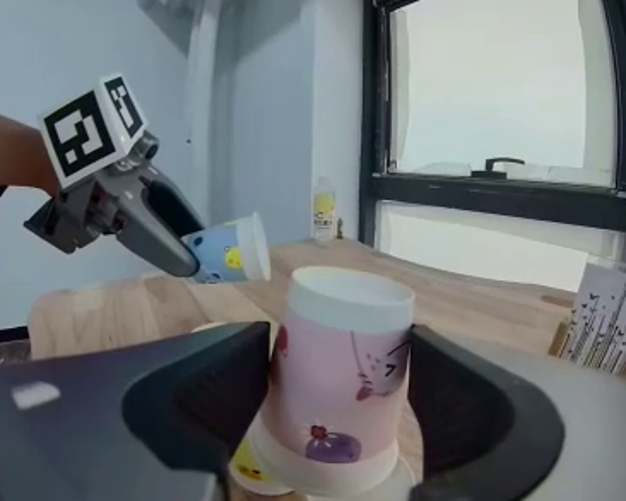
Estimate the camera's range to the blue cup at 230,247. 245 mm.
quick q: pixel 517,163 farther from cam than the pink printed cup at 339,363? Yes.
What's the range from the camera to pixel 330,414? 83 mm.
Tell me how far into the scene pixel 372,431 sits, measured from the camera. 84 mm.
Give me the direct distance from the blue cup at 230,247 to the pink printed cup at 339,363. 187 mm.
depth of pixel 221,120 1275 mm.
